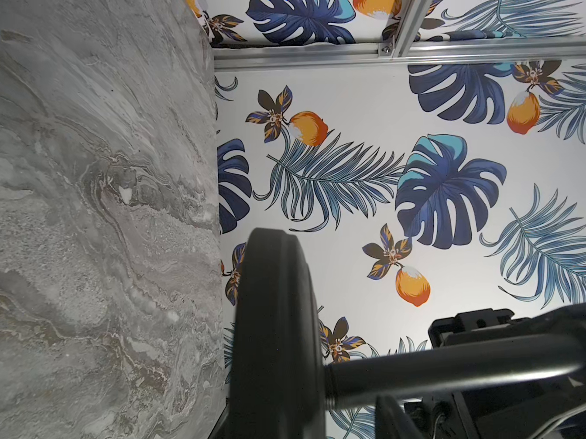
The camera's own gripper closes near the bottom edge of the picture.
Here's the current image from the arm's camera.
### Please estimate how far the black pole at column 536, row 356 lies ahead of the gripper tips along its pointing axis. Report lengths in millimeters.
30 millimeters

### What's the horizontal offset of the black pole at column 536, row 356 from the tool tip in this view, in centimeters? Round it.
right by 9 centimeters

